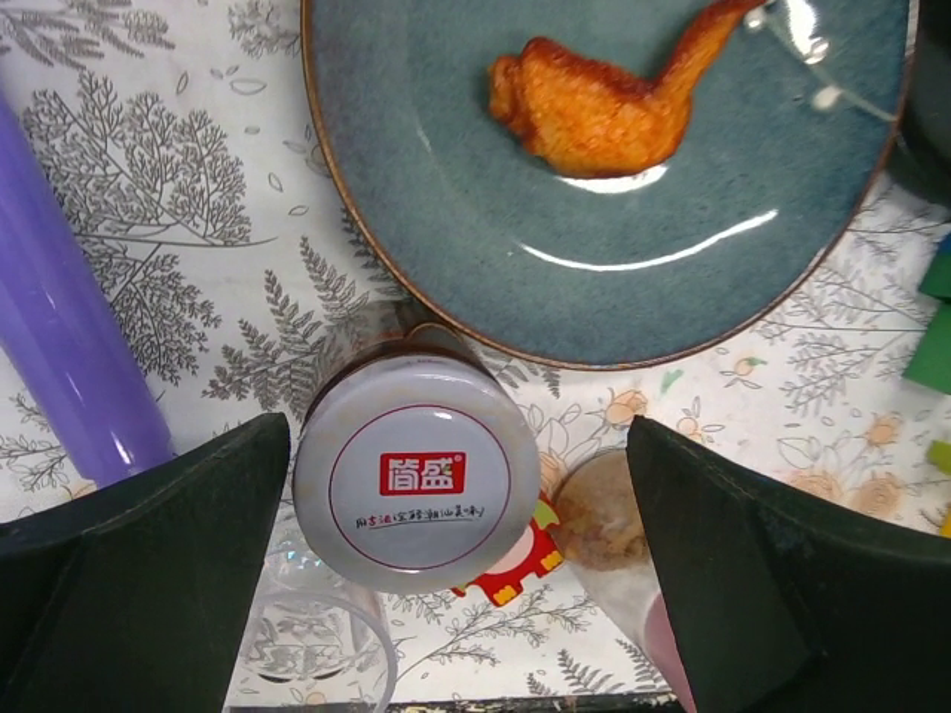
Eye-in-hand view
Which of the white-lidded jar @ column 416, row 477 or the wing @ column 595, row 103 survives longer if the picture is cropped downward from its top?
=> The white-lidded jar.
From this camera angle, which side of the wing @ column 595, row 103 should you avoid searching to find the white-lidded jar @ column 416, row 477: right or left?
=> Right.
